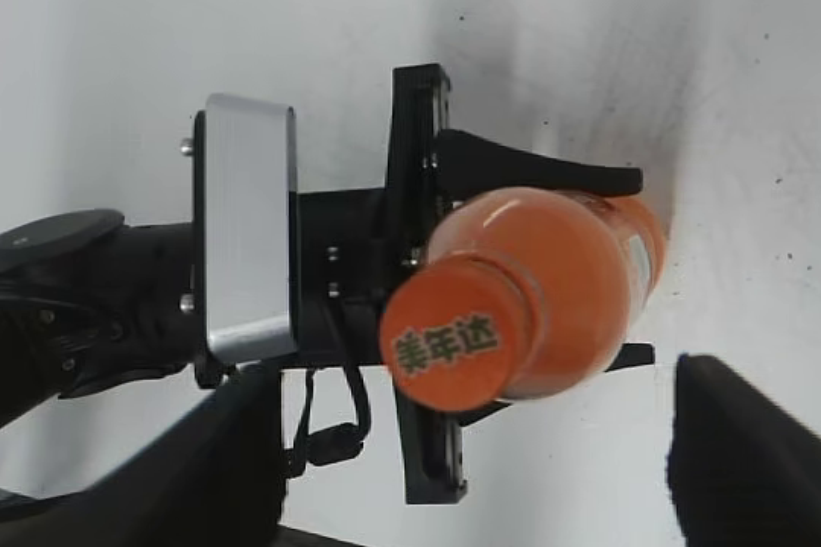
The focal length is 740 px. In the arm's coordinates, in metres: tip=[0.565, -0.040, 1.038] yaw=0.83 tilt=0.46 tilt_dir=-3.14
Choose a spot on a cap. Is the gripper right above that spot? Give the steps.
Cap: pixel (459, 335)
Spot straight below the gripper: (528, 370)
Gap right in the picture ≈ -0.012 m
Gap up in the picture ≈ 0.008 m
Picture right, in the arm's axes = (cos(yaw), sin(yaw)) = (cos(0.83), sin(0.83)) = (0.675, 0.738)
Picture up, in the arm's axes = (-sin(yaw), cos(yaw)) = (-0.738, 0.675)
Move = gap right × picture right + gap up × picture up = -0.012 × (0.675, 0.738) + 0.008 × (-0.738, 0.675) = (-0.014, -0.003) m
Goal = tip + move = (0.565, -0.040) + (-0.014, -0.003) = (0.551, -0.043) m
Length of the move = √((-0.014)² + (-0.003)²) = 0.014 m
Lined up (within 0.02 m)? 0.014 < 0.02, so yes
